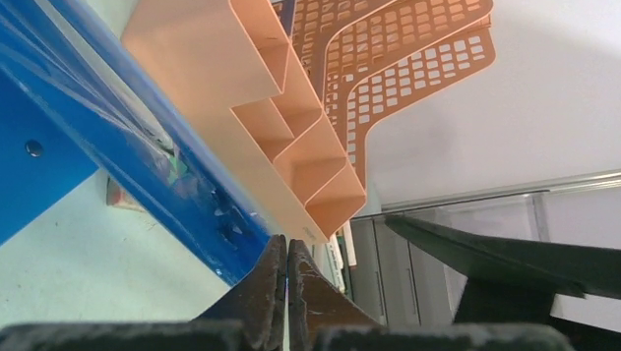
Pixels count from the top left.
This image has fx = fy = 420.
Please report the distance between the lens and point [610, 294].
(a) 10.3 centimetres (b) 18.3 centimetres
(b) 18.3 centimetres
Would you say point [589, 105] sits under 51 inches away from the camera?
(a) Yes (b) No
(a) Yes
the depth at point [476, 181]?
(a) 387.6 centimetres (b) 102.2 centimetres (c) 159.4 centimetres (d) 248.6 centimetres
(b) 102.2 centimetres
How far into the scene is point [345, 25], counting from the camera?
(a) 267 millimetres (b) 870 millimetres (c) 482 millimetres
(c) 482 millimetres
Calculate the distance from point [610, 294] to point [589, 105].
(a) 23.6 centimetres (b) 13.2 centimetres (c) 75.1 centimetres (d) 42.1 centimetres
(c) 75.1 centimetres
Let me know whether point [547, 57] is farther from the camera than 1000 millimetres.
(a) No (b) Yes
(a) No
